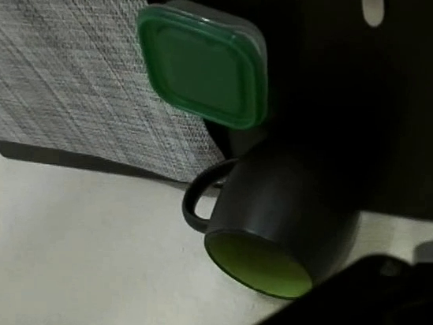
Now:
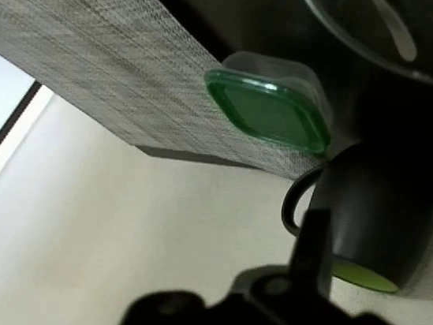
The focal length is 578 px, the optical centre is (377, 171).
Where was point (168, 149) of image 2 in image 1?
[34, 146]
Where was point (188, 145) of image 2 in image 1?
[64, 140]
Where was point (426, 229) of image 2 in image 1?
[346, 229]
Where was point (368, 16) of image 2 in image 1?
out of view
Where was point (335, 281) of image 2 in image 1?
[226, 293]
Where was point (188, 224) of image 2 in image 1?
[44, 230]
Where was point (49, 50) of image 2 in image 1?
out of view
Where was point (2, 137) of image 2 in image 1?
out of view
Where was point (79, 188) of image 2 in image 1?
out of view
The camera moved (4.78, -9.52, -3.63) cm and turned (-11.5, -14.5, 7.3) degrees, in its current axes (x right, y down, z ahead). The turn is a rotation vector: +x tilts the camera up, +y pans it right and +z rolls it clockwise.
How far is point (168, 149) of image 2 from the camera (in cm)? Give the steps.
In image 1: (34, 146)
Lens distortion: small
Corrected for the turn = (34, 146) rotated by (11.5, 14.5, -7.3) degrees = (197, 68)
Parallax in y = 68 - 149 = -81 px
Pixels from centre = 68 - 171 = -103 px
Depth = (focal length * move down - pixels from centre * move ahead) / parallax = (578 * (-9.52) - (-103) * (-3.63)) / (-81) = (-5502.56 - 373.89) / (-81) = -5876.45 / (-81) = 72.5 cm
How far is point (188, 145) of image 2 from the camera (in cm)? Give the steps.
In image 1: (64, 140)
Lens distortion: small
Corrected for the turn = (64, 140) rotated by (11.5, 14.5, -7.3) degrees = (220, 58)
Parallax in y = 58 - 145 = -87 px
Pixels from centre = 58 - 171 = -113 px
Depth = (focal length * move down - pixels from centre * move ahead) / parallax = (578 * (-9.52) - (-113) * (-3.63)) / (-87) = (-5502.56 - 410.19) / (-87) = -5912.75 / (-87) = 68.0 cm
